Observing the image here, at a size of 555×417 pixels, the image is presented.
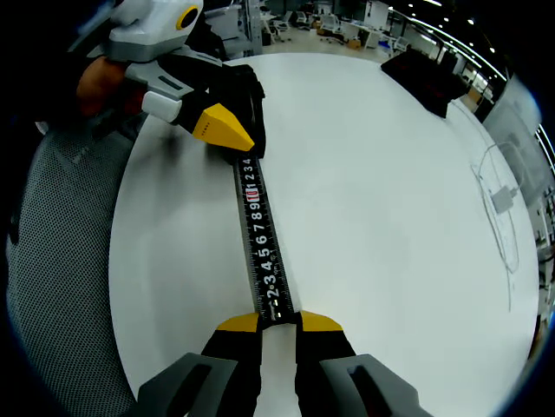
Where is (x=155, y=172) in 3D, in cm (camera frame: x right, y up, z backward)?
(-14.8, 5.9, -17.9)

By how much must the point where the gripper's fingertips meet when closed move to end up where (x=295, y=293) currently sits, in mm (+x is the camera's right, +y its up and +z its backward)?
(9, 7, -8)

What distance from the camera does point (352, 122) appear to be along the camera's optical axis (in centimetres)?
20.3

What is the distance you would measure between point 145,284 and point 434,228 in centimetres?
30.2

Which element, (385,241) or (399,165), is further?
(399,165)

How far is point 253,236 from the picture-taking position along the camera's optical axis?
126 mm

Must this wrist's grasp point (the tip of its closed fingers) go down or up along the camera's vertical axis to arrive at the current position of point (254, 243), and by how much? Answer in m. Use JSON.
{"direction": "up", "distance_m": 0.046}

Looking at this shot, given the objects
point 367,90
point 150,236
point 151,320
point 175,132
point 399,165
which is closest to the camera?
point 151,320

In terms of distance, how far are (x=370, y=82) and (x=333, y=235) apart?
13.71 inches

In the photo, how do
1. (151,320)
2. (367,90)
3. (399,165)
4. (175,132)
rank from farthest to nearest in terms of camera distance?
(367,90), (175,132), (399,165), (151,320)

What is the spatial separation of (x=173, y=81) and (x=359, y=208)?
0.208 metres

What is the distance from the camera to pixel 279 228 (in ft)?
0.499

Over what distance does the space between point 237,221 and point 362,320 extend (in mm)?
134

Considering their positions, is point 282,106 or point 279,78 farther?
point 279,78

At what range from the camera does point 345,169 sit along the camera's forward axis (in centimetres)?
17.4

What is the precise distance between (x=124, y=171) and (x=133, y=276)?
159 mm

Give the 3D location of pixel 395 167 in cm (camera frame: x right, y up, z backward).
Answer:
(13.5, 6.3, -17.7)

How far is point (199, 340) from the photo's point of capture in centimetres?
11.8

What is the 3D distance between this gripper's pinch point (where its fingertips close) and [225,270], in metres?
0.054

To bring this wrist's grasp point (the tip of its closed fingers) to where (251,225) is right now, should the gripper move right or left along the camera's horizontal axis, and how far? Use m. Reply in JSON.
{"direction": "left", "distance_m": 0.023}

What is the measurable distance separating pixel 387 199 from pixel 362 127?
0.108m

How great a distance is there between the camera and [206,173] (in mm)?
175

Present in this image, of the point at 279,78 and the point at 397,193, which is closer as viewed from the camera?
the point at 397,193

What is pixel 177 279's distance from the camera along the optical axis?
5.36 inches

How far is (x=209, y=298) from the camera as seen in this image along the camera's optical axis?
131 millimetres

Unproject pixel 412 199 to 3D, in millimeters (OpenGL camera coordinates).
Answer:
(146, 24, -162)

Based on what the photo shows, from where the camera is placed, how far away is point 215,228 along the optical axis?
153 mm
